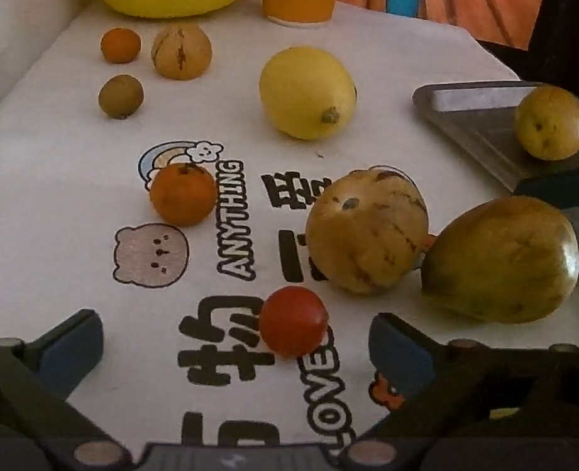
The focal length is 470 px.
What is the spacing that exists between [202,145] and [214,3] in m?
0.236

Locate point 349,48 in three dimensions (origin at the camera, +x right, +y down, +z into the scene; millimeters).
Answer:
(61, -176, 417)

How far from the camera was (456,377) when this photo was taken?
0.090 m

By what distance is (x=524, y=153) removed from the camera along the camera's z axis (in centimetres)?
30.5

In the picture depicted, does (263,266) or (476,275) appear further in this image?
(263,266)

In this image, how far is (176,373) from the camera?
148mm

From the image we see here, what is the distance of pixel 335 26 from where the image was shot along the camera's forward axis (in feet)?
1.540

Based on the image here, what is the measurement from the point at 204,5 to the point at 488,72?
30.1 centimetres

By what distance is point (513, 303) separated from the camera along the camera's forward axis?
0.158m

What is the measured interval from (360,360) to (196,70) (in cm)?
24.1

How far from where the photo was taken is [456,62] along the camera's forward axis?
44.0 cm

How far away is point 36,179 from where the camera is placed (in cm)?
21.3

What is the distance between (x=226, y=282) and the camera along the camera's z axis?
7.21 inches

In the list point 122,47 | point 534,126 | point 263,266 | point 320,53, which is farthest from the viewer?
point 122,47

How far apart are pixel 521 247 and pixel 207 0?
1.226ft

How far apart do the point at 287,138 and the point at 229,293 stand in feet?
0.414

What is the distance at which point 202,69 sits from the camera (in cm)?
31.9

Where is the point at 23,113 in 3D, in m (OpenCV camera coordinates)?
(-0.172, -0.078, 0.261)

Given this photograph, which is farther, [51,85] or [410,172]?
[51,85]

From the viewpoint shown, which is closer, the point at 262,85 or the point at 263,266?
the point at 263,266

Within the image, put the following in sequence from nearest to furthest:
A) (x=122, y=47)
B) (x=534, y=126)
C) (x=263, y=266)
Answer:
(x=263, y=266), (x=534, y=126), (x=122, y=47)

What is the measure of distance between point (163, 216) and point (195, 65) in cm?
16.0

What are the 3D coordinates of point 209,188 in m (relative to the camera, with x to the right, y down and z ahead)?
(-0.035, -0.020, 0.201)
